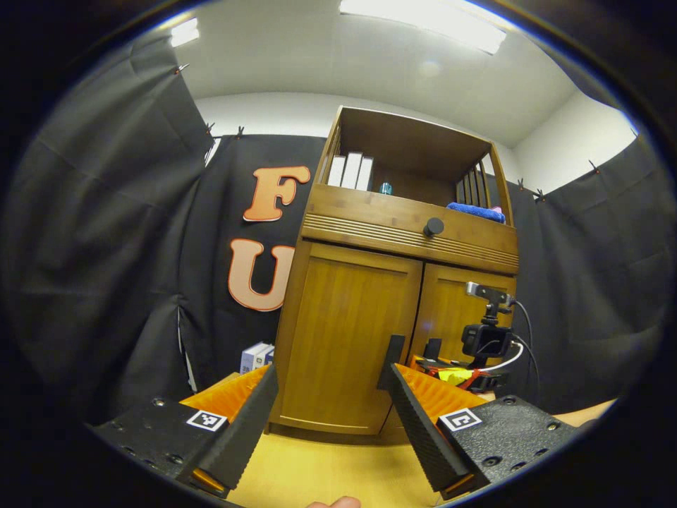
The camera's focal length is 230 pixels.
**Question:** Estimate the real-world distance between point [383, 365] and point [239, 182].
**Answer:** My estimate is 1.032 metres.

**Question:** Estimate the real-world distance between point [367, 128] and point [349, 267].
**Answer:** My estimate is 0.647 metres.

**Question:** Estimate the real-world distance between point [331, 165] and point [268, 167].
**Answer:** My estimate is 0.505 metres.

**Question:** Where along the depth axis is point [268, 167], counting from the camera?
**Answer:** Somewhere near 0.984 metres.

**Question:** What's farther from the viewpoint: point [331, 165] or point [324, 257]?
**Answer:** Point [331, 165] is the more distant one.

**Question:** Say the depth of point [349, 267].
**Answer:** 0.466 metres or so.

